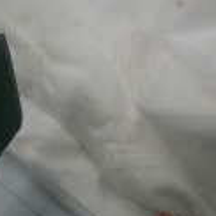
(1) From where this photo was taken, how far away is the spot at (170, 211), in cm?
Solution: 13.0 centimeters
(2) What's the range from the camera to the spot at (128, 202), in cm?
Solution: 13.1 centimeters
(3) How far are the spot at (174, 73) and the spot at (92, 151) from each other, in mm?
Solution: 40 millimeters
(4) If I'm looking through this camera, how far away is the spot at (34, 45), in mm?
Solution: 144 millimeters
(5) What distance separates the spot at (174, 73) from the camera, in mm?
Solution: 140 millimeters
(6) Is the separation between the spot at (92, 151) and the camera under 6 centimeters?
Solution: nope
